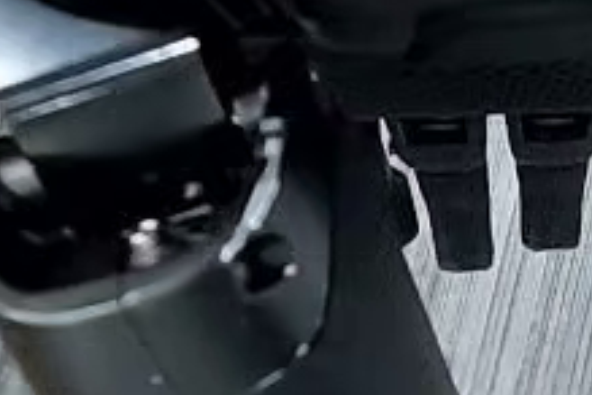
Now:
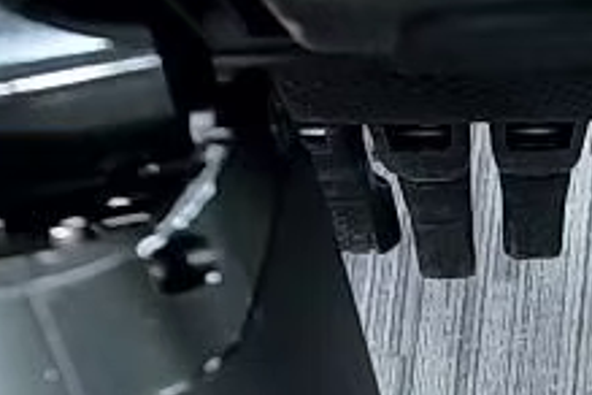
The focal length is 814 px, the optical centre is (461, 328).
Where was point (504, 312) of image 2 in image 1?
hidden
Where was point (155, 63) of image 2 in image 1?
moved
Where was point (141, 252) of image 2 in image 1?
moved
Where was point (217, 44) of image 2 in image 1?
on the gripper
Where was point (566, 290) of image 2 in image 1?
hidden
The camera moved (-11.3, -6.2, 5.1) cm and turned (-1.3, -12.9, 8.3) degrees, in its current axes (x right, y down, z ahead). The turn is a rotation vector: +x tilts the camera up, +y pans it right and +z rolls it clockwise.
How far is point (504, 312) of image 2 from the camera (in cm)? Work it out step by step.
Same point in image 1: hidden, so can't triangulate
Depth by eye ≈ 63.4 cm
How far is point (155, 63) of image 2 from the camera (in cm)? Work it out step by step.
Same point in image 1: it moved, so can't triangulate
Depth by eye ≈ 5.8 cm
